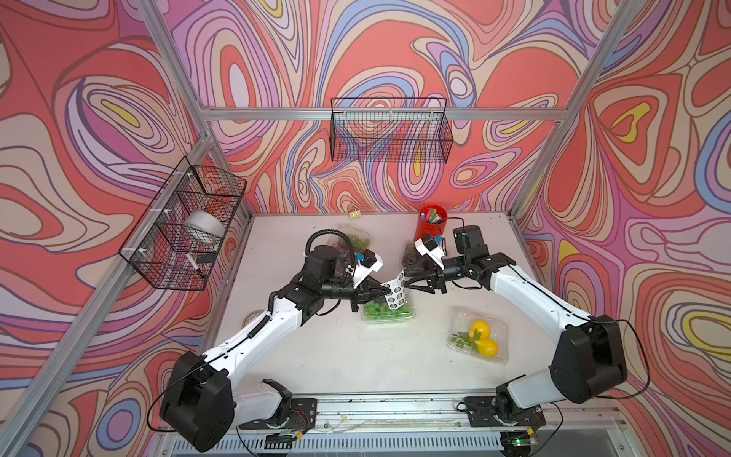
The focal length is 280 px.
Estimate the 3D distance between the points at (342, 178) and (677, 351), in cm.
105.4
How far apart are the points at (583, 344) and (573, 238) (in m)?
0.61
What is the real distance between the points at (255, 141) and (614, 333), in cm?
109.0
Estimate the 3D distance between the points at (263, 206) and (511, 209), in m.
1.10
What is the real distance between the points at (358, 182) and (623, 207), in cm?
83.9
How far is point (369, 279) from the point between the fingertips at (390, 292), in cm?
7.1
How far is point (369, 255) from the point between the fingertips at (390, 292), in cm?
14.4
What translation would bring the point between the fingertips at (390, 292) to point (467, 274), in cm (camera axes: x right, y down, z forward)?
18.2, -5.3, -4.8
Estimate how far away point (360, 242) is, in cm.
109.9
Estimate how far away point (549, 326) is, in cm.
48.4
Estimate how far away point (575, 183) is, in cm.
88.1
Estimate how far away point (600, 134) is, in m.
0.80
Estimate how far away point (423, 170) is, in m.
1.11
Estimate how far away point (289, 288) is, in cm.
59.6
